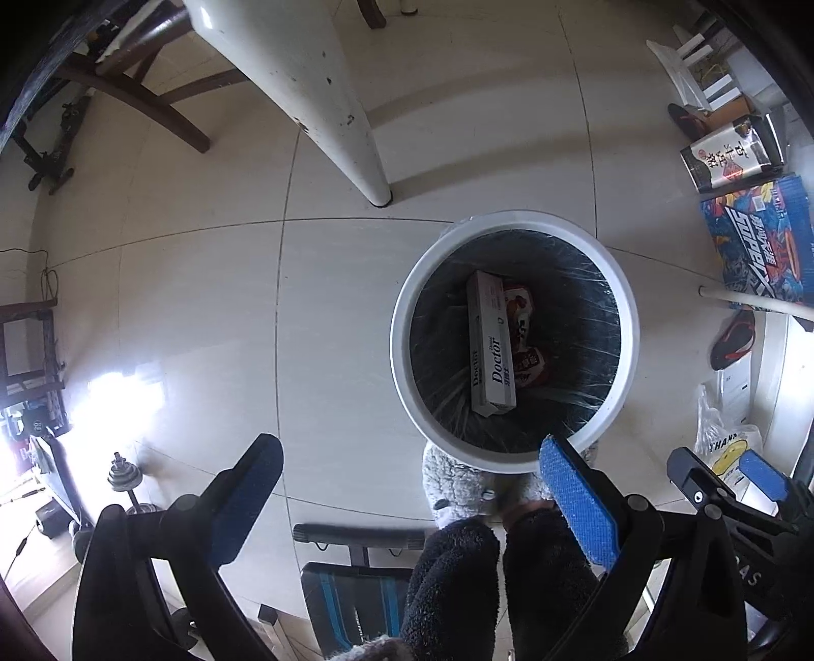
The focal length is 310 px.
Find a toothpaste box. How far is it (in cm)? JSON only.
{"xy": [490, 346], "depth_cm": 37.8}
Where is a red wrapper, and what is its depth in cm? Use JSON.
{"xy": [529, 365], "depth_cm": 42.9}
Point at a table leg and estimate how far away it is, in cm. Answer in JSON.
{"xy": [326, 97], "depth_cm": 17.1}
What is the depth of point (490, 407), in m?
0.346
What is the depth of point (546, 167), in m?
0.472
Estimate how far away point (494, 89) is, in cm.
45.3
